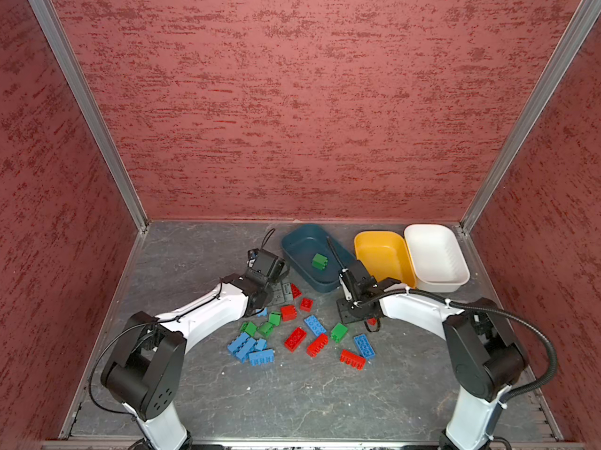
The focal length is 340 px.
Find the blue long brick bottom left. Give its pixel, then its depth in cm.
(257, 358), 89.0 cm
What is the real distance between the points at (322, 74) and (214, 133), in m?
0.344
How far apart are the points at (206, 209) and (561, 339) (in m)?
1.121
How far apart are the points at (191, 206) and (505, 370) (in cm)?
104.8
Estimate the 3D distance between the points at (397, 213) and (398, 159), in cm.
24.3
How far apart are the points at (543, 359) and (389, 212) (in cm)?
62.8
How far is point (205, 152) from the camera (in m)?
1.043
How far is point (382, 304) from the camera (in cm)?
68.7
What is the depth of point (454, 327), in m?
0.504
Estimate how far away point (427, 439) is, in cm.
79.3
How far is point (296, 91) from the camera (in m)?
0.888
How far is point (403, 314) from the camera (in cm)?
64.9
